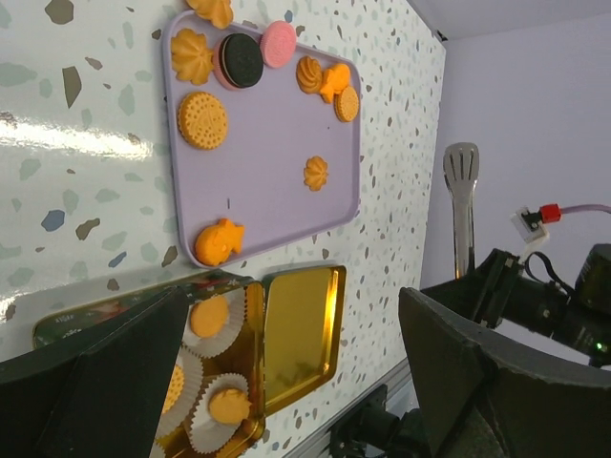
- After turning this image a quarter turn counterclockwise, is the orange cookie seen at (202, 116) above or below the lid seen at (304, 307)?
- Below
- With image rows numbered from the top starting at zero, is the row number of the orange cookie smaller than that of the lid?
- Yes
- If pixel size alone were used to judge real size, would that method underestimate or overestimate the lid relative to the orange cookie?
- Underestimate
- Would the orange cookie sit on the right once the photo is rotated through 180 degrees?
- Yes
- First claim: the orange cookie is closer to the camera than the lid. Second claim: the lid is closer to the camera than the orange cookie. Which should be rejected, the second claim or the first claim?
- The second claim
